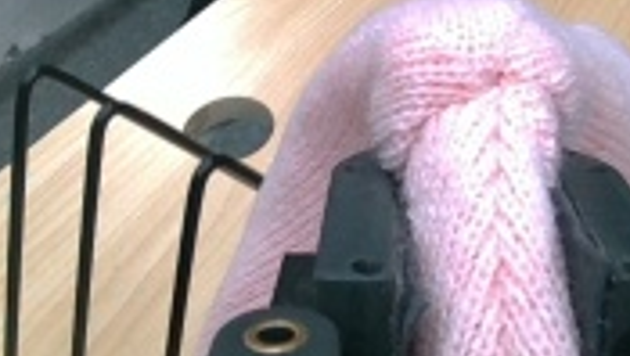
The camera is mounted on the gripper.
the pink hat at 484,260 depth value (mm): 83
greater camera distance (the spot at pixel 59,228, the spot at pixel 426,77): spot at pixel 59,228
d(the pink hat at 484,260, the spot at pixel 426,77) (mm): 28
